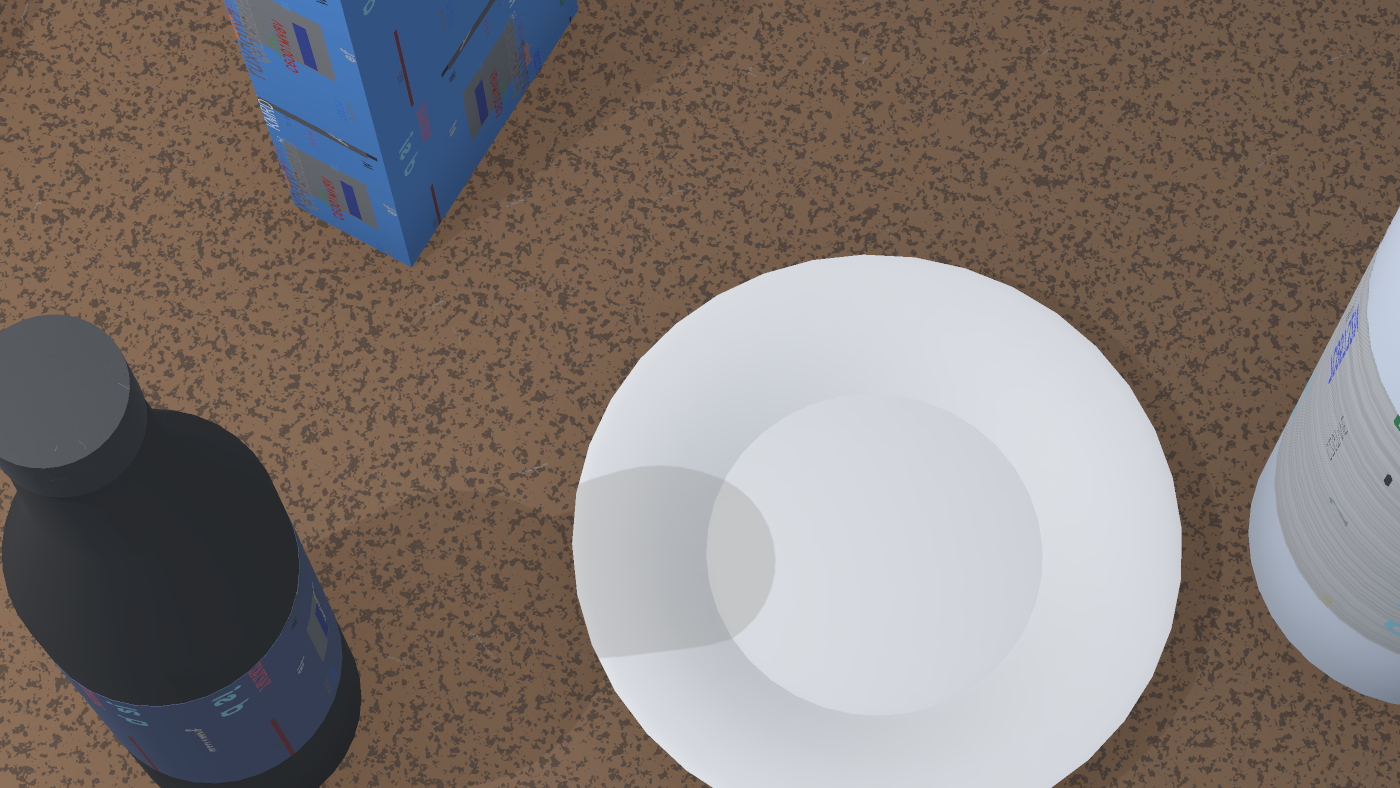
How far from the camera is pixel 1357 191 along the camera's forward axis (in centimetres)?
80.6

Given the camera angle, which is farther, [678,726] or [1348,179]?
[1348,179]

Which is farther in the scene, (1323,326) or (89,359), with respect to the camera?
(1323,326)

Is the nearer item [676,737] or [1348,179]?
[676,737]

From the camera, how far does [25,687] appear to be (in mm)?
763

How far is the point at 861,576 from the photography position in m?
0.766

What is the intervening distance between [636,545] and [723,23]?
157mm

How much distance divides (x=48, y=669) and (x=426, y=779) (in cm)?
10.2

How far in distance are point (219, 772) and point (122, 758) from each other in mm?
62

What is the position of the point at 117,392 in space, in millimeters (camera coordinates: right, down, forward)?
(-106, 0, 543)

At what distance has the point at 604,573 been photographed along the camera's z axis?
755 mm

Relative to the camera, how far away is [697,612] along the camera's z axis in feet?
2.495

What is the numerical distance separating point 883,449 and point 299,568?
0.186 metres

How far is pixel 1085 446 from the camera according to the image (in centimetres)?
76.9

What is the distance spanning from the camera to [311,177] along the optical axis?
0.778 meters

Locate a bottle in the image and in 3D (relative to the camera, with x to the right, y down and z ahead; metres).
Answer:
(165, 573), at (-0.107, 0.036, 0.598)

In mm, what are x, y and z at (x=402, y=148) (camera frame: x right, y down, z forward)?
(-74, -61, 745)

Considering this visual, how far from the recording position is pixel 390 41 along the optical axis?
2.293 feet
